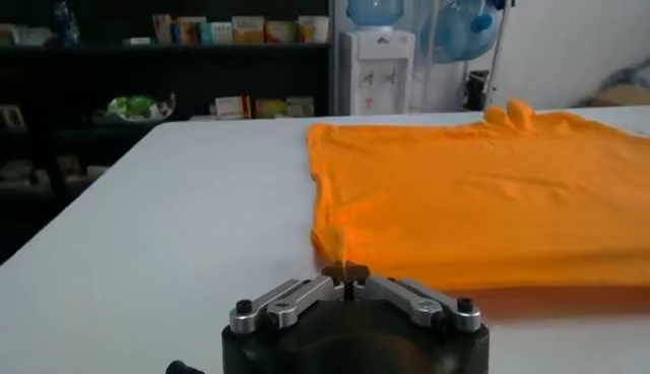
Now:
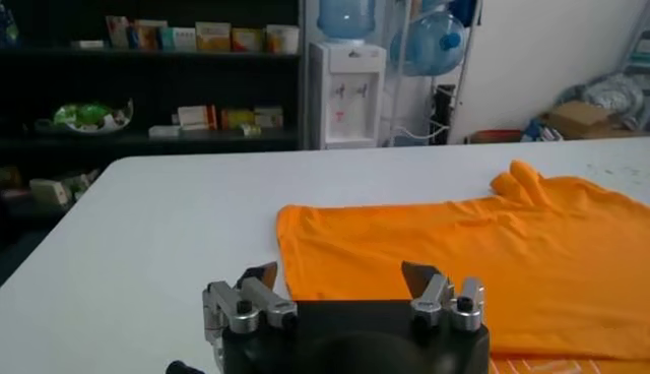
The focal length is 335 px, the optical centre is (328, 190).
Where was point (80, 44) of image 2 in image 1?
[130, 41]
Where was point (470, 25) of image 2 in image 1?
[503, 8]
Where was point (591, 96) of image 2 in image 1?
[643, 78]
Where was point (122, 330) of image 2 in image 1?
[162, 235]
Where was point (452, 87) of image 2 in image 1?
[485, 73]
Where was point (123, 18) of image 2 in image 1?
[167, 16]
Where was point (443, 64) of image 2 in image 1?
[475, 47]
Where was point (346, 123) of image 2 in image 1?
[375, 109]
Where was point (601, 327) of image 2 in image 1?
[599, 246]
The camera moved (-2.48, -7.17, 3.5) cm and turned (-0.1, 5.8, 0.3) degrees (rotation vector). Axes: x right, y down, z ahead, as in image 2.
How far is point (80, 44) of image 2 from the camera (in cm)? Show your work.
In image 1: (130, 41)
Lens distortion: small
With the camera's turn undone = (130, 41) rotated by (0.1, -5.8, -0.3) degrees = (80, 31)
Parallax in y = 31 - 44 = -13 px
Pixels from centre = 31 - 190 = -159 px
Depth = (focal length * move down - pixels from centre * move ahead) / parallax = (335 * (-7.17) - (-159) * 3.5) / (-13) = (-2401.95 - (-556.5)) / (-13) = -1845.45 / (-13) = 142.0 cm
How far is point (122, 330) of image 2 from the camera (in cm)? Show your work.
In image 1: (162, 235)
Lens distortion: small
With the camera's turn undone = (162, 235) rotated by (0.1, -5.8, -0.3) degrees = (118, 238)
Parallax in y = 238 - 330 = -92 px
Pixels from centre = 238 - 190 = 48 px
Depth = (focal length * move down - pixels from centre * move ahead) / parallax = (335 * (-7.17) - 48 * 3.5) / (-92) = (-2401.95 - 168) / (-92) = -2569.95 / (-92) = 27.9 cm
